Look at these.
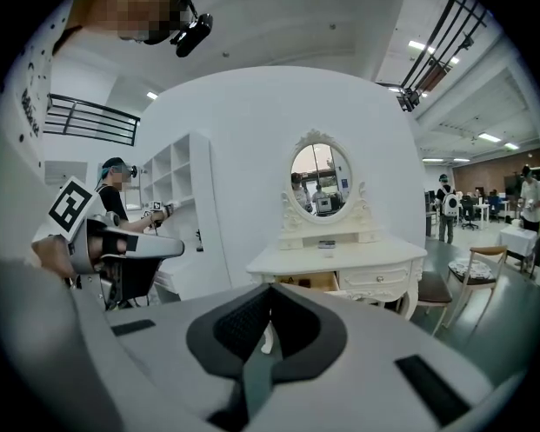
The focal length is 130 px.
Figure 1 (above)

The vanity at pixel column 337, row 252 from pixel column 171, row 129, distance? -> 238 centimetres.
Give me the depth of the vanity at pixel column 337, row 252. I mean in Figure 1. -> 70 centimetres.
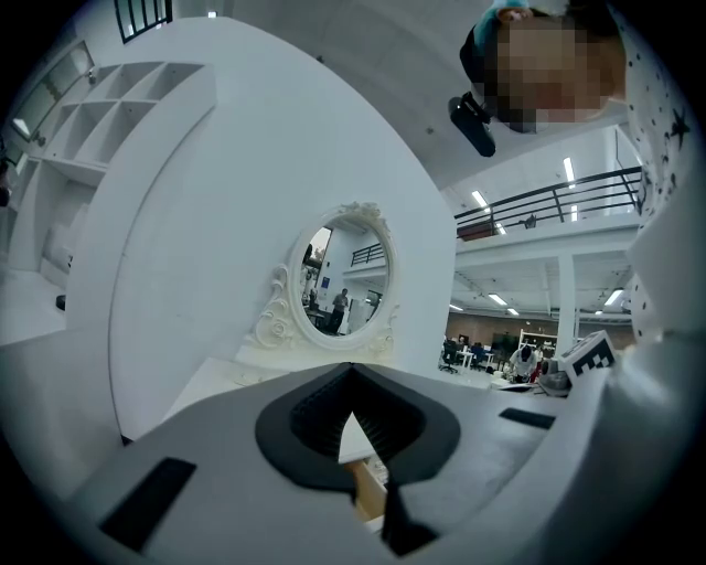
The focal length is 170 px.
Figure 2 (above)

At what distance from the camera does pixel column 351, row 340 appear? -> 73 centimetres.
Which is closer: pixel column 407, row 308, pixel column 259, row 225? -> Pixel column 259, row 225.
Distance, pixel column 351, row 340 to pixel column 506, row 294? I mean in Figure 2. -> 548 centimetres.
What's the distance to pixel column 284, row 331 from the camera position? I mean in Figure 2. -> 58 centimetres.
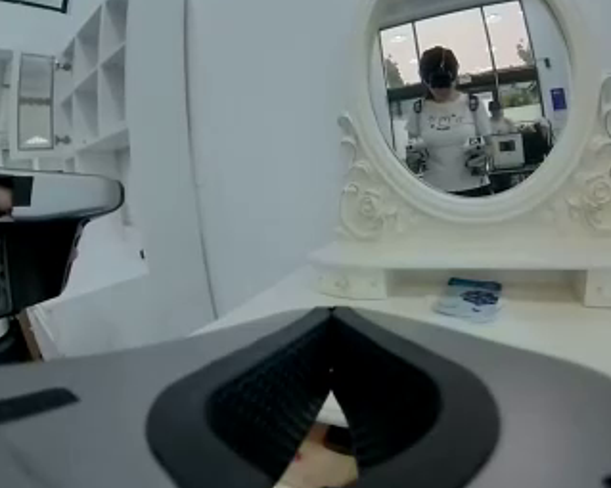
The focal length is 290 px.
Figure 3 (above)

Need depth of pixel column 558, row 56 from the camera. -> 38 centimetres.
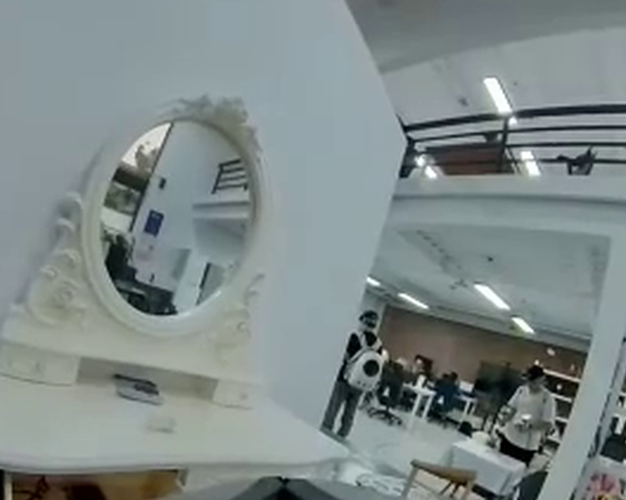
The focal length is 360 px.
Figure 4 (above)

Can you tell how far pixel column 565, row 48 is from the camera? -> 398 centimetres.
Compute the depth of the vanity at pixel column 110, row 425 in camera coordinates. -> 57 centimetres.
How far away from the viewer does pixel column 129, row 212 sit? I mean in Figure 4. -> 88 centimetres.
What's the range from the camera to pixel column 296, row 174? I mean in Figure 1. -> 99 centimetres.
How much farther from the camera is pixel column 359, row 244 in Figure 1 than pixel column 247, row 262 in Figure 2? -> 17 centimetres.
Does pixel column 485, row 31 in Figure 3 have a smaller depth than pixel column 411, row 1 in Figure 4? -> Yes.
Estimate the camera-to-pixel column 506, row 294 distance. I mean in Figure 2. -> 386 centimetres.
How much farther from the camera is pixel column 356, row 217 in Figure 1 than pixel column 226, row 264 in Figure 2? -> 32 centimetres.
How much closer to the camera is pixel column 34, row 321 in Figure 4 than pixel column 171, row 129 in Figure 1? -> 71 centimetres.
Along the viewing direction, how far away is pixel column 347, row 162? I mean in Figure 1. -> 86 centimetres.
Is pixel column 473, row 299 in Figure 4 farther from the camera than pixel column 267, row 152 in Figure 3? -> Yes.
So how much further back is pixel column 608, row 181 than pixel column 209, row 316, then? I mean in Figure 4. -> 161 centimetres.
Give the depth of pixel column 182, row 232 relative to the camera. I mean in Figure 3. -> 109 centimetres.
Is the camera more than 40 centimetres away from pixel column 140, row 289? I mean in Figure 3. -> Yes.
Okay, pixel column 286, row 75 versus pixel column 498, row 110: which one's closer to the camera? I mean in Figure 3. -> Pixel column 498, row 110.
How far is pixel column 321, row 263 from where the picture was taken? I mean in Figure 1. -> 61 centimetres.
